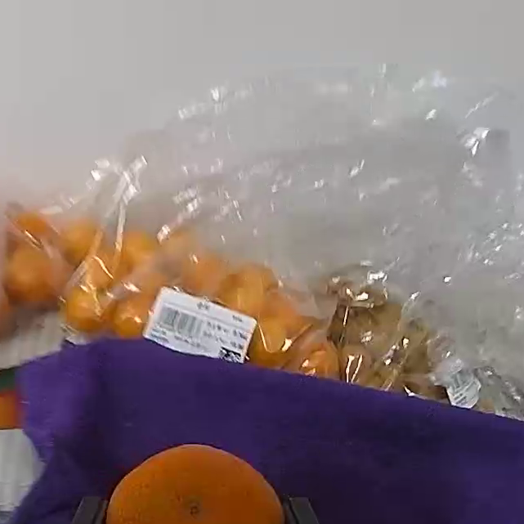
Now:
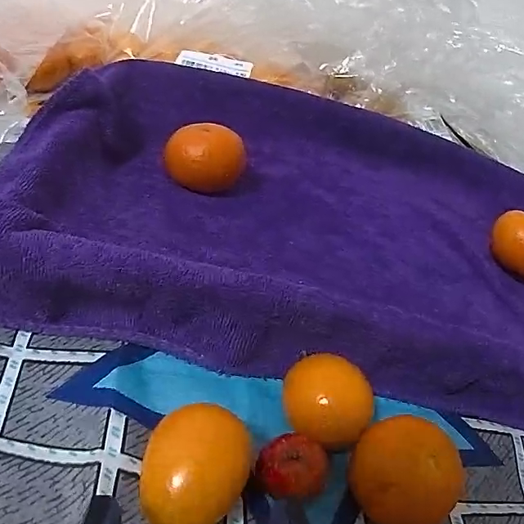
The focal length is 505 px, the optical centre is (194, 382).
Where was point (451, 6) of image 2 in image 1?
[488, 184]
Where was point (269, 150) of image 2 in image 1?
[277, 461]
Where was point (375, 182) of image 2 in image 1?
[392, 489]
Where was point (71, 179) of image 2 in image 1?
out of view
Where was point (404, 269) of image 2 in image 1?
out of view
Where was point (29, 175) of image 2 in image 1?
out of view
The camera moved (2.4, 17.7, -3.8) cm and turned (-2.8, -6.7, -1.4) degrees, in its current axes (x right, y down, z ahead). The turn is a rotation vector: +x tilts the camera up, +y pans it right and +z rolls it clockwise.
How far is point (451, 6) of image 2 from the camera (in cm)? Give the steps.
Same point in image 1: (488, 184)
Lens distortion: too large to triangulate
Estimated depth ~ 30.2 cm
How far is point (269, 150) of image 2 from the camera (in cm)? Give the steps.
Same point in image 1: (277, 461)
Lens distortion: too large to triangulate
Estimated depth ~ 28.9 cm
